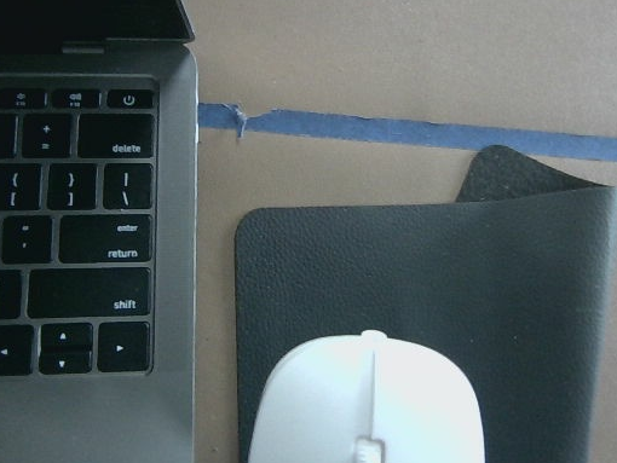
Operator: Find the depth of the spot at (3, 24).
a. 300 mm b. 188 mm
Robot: b. 188 mm
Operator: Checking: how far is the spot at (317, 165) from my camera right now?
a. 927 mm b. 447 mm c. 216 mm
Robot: c. 216 mm
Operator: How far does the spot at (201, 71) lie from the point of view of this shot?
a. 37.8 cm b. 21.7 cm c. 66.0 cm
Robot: b. 21.7 cm
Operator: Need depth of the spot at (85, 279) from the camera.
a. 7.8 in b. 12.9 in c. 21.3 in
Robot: a. 7.8 in
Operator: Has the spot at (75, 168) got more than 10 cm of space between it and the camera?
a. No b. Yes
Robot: b. Yes
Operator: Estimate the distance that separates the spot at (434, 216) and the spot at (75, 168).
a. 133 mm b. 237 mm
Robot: a. 133 mm
